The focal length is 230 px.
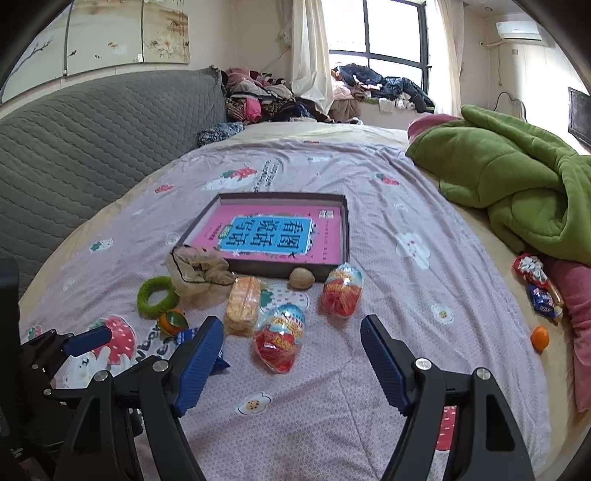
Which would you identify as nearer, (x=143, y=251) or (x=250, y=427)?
(x=250, y=427)

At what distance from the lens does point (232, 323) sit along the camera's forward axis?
0.827ft

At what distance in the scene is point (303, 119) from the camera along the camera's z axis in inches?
65.72

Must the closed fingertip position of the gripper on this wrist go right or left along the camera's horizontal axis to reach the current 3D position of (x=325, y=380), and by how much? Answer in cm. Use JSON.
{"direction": "right", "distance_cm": 3.2}

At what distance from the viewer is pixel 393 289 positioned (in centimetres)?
29.8

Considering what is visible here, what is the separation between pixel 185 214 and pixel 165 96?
3.198 feet

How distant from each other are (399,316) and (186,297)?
28.9 centimetres

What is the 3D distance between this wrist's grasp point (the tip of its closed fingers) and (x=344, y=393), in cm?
13.4

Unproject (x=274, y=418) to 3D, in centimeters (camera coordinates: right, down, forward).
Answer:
(-1.8, 15.6, 18.2)

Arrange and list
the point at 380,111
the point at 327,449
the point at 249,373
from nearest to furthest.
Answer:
the point at 327,449 < the point at 249,373 < the point at 380,111

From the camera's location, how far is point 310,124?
138.1 cm

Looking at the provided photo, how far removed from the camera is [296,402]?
7.71 inches

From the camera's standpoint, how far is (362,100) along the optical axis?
2.115 meters

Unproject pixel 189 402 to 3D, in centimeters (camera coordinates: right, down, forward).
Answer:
(-3.9, 5.4, 6.6)

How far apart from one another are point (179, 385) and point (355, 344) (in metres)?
0.222

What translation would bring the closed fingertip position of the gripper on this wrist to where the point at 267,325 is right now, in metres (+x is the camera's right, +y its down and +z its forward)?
(-0.027, 0.031, 0.095)

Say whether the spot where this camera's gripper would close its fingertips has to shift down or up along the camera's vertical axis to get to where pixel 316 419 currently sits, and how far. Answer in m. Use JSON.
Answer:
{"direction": "down", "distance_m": 0.120}

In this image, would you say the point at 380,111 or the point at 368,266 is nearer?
the point at 368,266

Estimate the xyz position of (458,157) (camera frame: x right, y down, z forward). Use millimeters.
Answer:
(498, -306, 496)

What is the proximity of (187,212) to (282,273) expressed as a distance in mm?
329

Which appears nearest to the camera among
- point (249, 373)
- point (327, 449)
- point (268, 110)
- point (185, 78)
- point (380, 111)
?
point (327, 449)

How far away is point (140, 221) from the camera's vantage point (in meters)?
0.498

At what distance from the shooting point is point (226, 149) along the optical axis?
0.906 meters

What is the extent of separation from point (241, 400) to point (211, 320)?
5.59 inches

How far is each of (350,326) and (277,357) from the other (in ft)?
0.338

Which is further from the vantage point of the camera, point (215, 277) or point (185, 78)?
point (185, 78)

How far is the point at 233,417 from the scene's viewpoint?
0.175 metres
